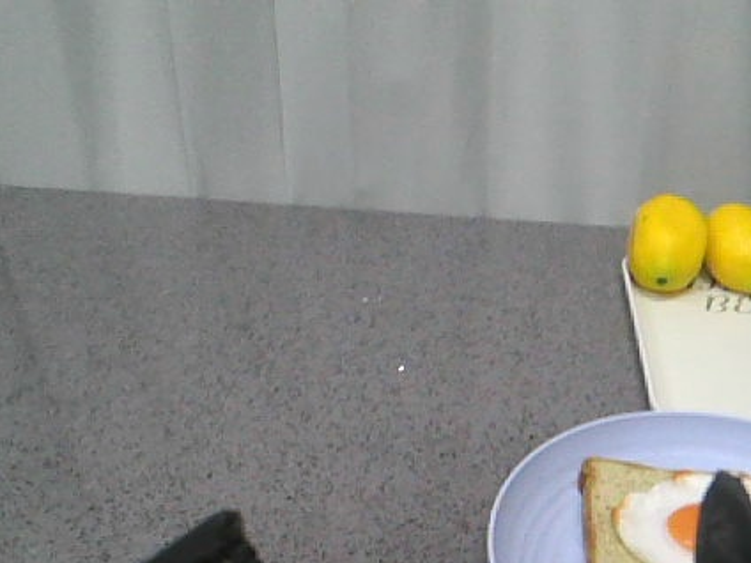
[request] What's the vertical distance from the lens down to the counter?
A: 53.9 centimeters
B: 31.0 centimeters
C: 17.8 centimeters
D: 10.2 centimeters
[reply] B
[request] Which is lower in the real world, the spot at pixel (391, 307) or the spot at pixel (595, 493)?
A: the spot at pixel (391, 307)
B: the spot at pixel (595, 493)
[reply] A
